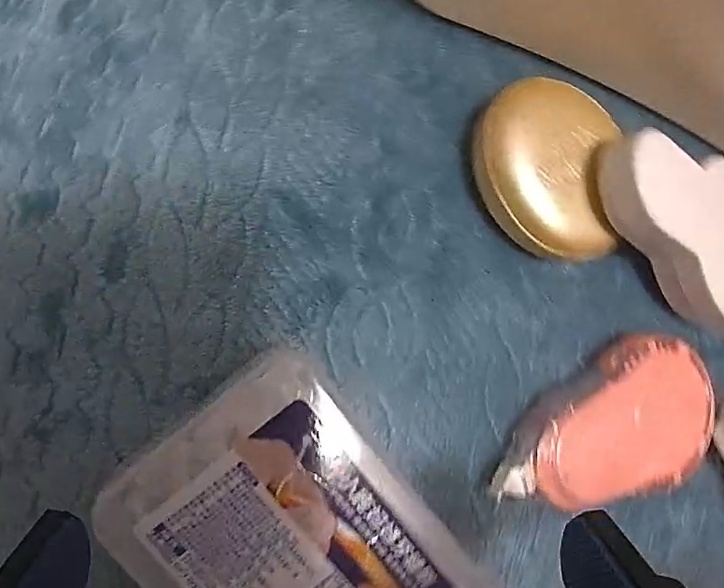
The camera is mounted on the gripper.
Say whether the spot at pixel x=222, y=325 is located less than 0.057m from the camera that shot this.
No.
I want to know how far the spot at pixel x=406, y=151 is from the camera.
0.151m.
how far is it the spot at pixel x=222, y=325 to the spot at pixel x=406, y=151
0.066m.
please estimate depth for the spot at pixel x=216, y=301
0.135m.
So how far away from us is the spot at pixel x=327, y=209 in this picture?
0.144m.
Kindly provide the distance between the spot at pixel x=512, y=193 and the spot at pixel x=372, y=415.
0.067m.
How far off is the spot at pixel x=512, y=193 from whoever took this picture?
0.144m.
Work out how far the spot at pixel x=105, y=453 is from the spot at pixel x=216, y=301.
0.046m.
